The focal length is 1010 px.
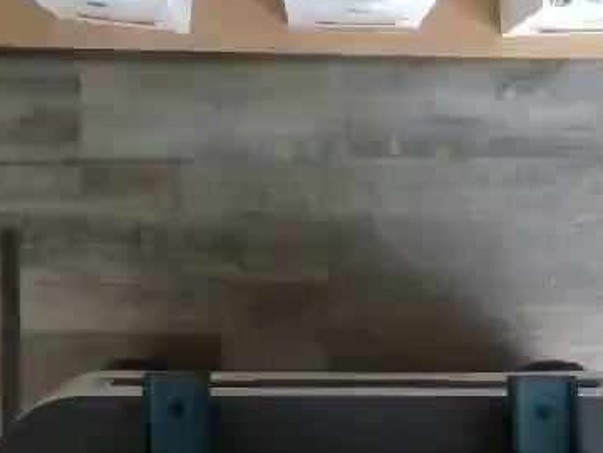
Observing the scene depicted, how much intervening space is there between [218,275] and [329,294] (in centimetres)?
11.2

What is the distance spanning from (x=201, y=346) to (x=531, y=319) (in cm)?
33.0

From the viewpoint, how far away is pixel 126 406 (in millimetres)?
682

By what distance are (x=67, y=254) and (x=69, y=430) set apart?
1.150 ft

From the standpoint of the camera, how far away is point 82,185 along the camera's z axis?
3.285ft

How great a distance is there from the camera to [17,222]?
1005mm

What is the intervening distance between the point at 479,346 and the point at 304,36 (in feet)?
1.17

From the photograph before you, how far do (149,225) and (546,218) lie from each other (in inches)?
15.51

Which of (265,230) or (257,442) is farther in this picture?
(265,230)

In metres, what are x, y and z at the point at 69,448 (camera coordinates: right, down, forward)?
(-0.156, 0.149, 0.685)

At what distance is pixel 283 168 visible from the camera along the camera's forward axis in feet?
3.27

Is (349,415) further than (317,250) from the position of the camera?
No

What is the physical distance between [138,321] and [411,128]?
334mm

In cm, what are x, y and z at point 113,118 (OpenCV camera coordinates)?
(-18.7, -10.7, 99.4)

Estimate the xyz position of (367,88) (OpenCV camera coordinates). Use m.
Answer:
(0.065, -0.136, 0.988)

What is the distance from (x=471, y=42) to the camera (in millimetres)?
920

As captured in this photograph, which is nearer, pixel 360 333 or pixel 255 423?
pixel 255 423

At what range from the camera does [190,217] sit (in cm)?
100.4

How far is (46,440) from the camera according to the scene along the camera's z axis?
26.98 inches

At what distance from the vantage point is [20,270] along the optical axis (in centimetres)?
101.1

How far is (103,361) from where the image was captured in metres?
1.02
